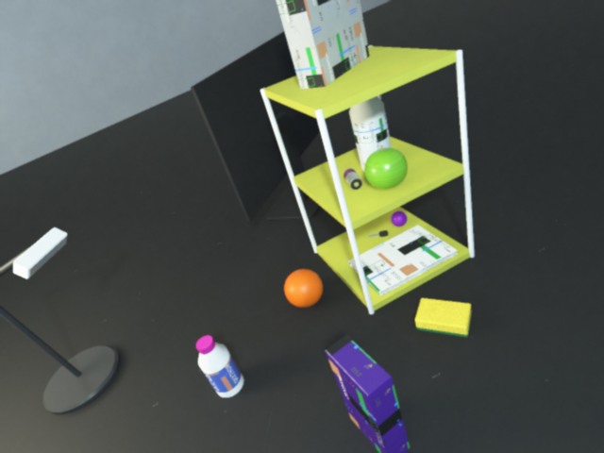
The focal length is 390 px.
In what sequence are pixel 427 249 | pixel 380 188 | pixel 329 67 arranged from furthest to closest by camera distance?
pixel 427 249 → pixel 380 188 → pixel 329 67

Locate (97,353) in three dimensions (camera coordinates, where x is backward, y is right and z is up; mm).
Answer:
(-894, -464, -288)

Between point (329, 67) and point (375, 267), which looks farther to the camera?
point (375, 267)

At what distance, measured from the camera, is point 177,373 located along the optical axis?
2.629 ft

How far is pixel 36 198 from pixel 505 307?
2276mm

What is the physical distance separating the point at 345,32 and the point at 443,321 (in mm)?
535

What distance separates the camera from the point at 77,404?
787mm

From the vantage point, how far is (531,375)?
59.8 centimetres

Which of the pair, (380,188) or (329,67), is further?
(380,188)

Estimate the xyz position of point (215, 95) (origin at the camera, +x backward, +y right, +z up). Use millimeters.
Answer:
(-880, -193, 292)

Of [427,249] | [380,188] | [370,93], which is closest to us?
[370,93]

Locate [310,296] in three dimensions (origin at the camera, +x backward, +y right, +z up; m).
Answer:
(-0.813, 0.018, -0.145)

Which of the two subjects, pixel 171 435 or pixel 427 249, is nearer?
pixel 171 435

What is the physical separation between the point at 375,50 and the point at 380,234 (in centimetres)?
41.4

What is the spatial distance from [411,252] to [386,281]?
4.03 inches

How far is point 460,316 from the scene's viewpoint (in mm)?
689

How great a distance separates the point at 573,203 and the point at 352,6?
65.0cm

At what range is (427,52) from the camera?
0.667 m

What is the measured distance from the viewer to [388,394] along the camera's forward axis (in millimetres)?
484

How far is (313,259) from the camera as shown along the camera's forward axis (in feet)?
3.238

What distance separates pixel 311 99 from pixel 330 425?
516mm

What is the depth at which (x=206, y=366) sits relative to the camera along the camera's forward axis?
2.219ft

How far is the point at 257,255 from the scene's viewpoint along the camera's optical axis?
3.515 feet
